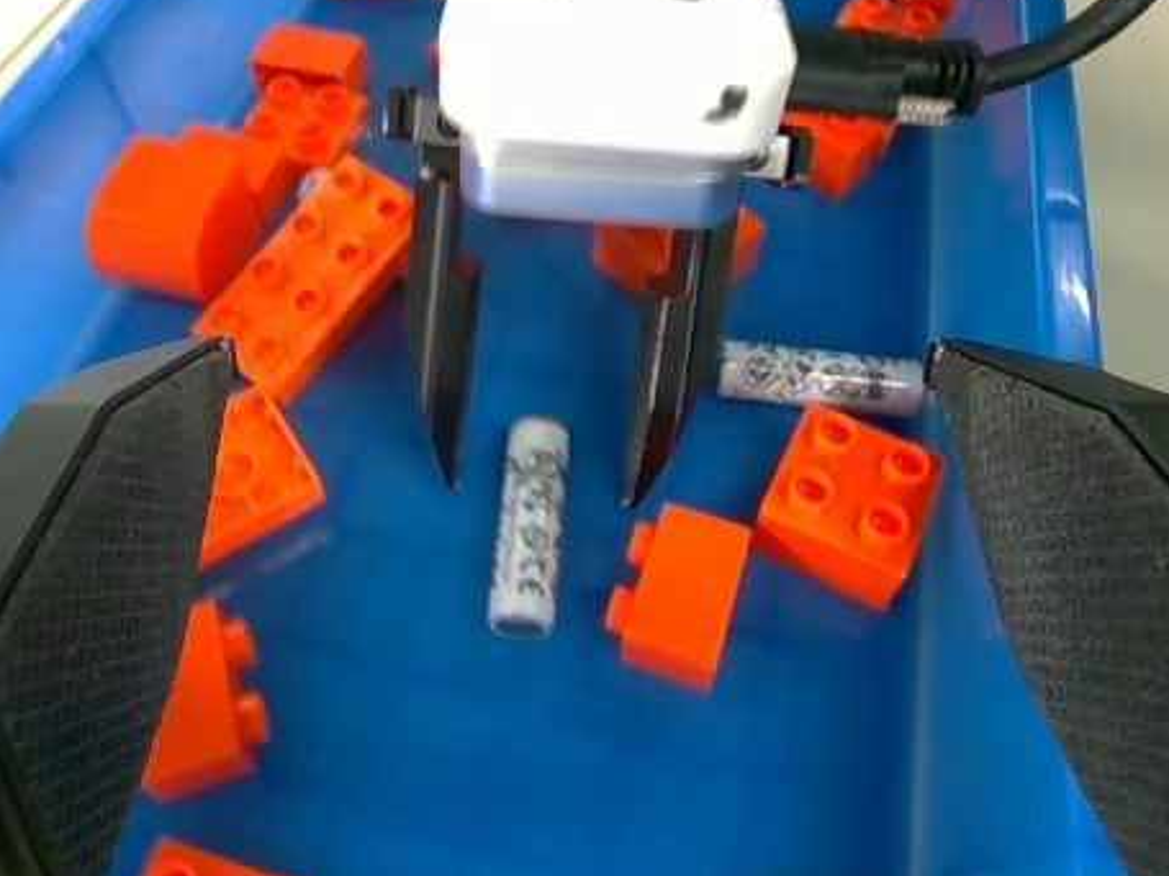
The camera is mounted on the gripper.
Please estimate the real-world length of the battery, taking its longest visible dimension.

0.045 metres

The battery width?

0.013 metres

